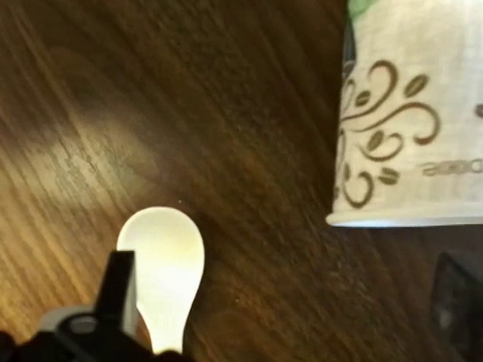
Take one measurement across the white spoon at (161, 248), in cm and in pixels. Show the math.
Actual size ≈ 5.2 cm
Edges: (148, 208), (186, 322)
Apparent size = √((186 - 148)² + (322 - 208)²) = 120 px
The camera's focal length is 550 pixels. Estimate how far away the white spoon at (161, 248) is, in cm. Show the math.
Depth = focal length · actual size / apparent size = 550 · 5.2 / 120 = 23.8 cm
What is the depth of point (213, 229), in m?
0.246
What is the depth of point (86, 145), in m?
0.243
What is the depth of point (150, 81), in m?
0.242
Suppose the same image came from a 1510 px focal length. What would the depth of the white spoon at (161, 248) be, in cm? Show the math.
Depth = focal length · actual size / apparent size = 1510 · 5.2 / 120 = 65.4 cm
